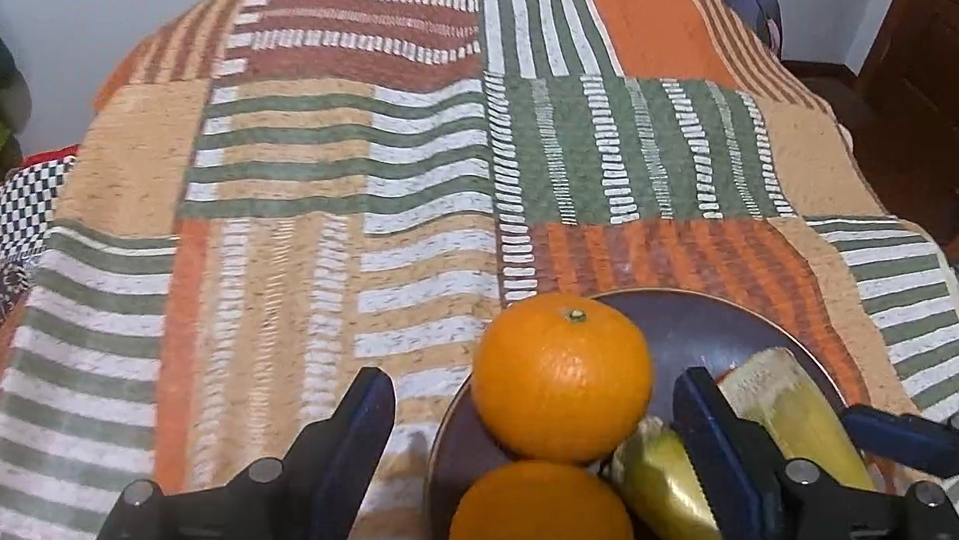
> Given the brown plate and the large orange at [563, 368], return the one closer to the camera.
the large orange
> Before I do anything, I need to know how wide the large orange at [563, 368] is. Answer in cm.
about 6 centimetres
> Quick one: depth of the patchwork cloth at [364, 150], in cm?
about 26 centimetres
